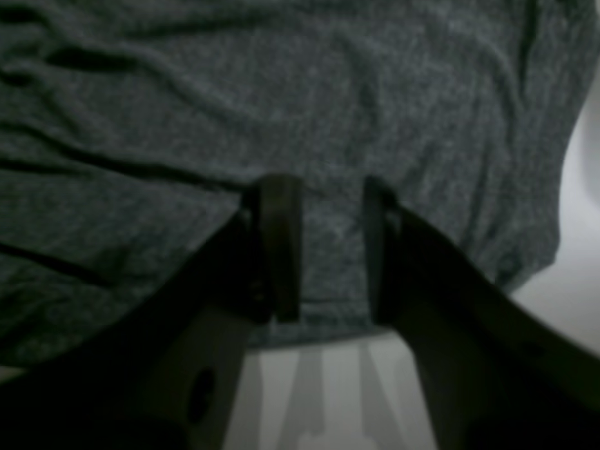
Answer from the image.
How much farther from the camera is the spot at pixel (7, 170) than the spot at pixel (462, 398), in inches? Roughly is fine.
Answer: about 5 inches
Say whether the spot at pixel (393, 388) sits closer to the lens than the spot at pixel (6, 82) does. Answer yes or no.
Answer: yes
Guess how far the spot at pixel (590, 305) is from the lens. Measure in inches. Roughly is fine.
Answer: about 7 inches
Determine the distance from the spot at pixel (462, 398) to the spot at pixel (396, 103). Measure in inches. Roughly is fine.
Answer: about 7 inches
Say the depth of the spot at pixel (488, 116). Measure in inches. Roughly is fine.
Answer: about 8 inches
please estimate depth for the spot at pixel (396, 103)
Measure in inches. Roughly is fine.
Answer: about 8 inches
